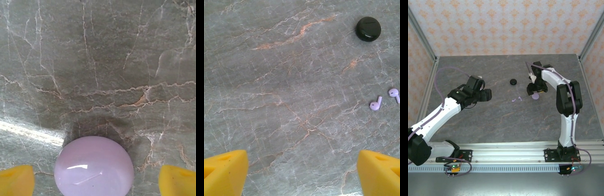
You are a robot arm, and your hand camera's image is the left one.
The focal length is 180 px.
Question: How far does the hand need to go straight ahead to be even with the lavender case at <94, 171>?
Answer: The lavender case at <94, 171>: 6 mm.

